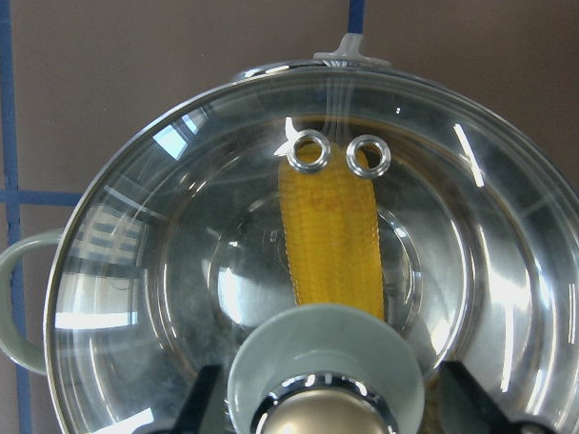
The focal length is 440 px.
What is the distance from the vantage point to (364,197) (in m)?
0.223

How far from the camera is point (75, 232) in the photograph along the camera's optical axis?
7.23 inches

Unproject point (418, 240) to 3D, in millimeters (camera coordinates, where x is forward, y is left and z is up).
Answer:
(273, -81, -15)

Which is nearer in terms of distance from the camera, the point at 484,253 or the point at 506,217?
the point at 506,217

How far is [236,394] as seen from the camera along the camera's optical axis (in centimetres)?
14.9

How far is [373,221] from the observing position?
231mm

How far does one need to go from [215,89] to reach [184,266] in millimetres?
120

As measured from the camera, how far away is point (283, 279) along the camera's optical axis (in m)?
0.283

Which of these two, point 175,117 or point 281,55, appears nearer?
point 175,117

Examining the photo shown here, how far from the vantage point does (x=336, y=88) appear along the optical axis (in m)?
0.181

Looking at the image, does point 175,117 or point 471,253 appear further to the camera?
point 471,253

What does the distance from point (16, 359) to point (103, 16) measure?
0.724 ft

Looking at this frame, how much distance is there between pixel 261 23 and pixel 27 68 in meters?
0.165

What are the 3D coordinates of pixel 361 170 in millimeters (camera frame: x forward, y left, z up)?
(210, -35, 22)

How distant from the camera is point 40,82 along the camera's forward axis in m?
0.307

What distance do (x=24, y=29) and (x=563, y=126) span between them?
0.374 metres

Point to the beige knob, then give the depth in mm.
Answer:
(324, 418), 128 mm

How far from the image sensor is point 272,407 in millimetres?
133
